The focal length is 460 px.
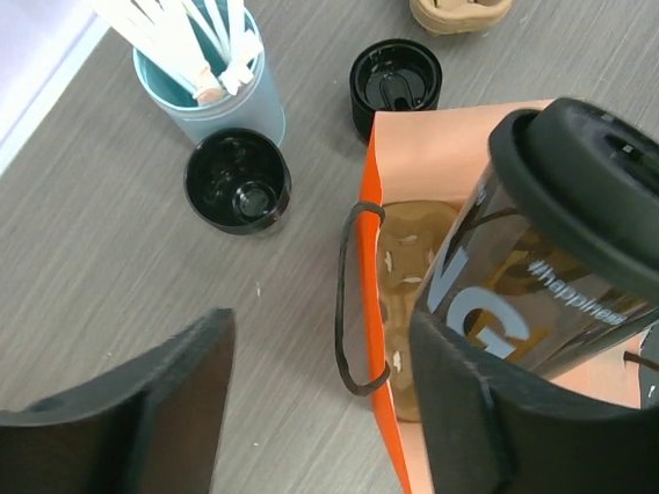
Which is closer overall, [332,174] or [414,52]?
[414,52]

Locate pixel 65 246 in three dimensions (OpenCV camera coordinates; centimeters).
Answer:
(-29.9, -0.1, 51.3)

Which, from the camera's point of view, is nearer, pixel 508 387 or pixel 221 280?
pixel 508 387

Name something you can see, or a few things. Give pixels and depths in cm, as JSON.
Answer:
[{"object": "loose lid", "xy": [396, 79], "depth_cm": 46.3}]

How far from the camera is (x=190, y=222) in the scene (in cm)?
51.2

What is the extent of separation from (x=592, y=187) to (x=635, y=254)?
0.072 feet

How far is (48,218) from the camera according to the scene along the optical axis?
519 millimetres

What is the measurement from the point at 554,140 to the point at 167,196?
0.458 m

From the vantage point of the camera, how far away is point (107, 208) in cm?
51.8

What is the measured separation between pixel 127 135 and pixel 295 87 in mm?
203

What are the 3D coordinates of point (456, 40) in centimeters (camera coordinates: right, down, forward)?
(14.7, -24.0, 53.3)

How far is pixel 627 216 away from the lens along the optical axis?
122mm

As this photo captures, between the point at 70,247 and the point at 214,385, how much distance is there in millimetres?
473

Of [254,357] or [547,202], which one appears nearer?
[547,202]

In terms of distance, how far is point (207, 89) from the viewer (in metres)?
0.319

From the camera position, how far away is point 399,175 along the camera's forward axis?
335 millimetres

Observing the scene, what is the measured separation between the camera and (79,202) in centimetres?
52.0

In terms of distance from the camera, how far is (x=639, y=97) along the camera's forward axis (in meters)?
0.515
